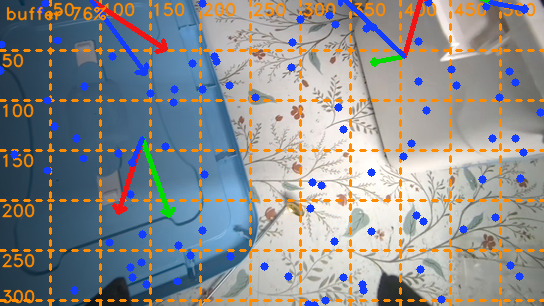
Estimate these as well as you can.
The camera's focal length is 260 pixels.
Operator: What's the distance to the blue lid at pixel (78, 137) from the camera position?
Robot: About 24.4 centimetres
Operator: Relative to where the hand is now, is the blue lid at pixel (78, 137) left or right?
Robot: Left
